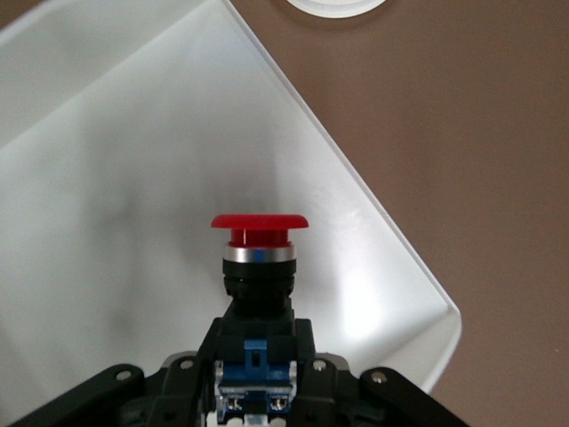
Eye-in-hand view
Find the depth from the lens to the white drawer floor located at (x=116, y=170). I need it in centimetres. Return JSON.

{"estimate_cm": 23.6}

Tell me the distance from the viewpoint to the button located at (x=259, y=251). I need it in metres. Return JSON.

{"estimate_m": 0.134}

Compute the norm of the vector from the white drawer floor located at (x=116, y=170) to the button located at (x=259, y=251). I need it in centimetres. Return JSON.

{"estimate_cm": 15.4}

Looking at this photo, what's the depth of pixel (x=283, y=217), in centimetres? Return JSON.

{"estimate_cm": 13.9}

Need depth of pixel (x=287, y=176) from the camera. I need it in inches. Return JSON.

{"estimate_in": 9.5}

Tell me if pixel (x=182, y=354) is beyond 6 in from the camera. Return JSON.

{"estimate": false}

